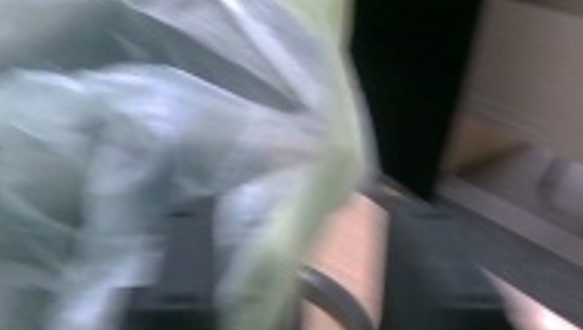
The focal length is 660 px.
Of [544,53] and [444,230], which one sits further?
[544,53]

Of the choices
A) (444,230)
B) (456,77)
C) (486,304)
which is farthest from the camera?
(456,77)

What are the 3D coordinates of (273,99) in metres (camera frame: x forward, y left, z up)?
(0.165, 0.005, 0.016)

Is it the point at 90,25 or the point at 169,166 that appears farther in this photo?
the point at 90,25

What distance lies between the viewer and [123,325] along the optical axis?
0.258 feet

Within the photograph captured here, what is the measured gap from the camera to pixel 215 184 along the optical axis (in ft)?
0.471

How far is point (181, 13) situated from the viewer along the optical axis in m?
0.171

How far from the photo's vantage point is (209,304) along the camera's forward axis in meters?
0.081

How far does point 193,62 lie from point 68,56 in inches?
1.26

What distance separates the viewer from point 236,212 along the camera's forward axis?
121 millimetres

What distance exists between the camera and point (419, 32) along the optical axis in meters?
1.536

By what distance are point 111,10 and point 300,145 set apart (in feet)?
0.203

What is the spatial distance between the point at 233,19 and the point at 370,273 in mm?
429

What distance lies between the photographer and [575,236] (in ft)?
5.894

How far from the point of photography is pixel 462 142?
80.77 inches

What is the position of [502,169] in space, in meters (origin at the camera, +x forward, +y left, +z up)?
(2.125, -0.652, -0.018)

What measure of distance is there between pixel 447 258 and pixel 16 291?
9.5 centimetres

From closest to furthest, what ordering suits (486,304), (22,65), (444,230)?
(486,304) → (444,230) → (22,65)

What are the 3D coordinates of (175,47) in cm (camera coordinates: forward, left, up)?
(16.9, 3.0, 3.0)

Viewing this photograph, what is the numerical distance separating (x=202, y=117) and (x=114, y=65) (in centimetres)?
3.0

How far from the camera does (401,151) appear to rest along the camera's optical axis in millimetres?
1686

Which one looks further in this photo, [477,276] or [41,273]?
[41,273]

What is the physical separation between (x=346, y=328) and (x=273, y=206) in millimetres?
394
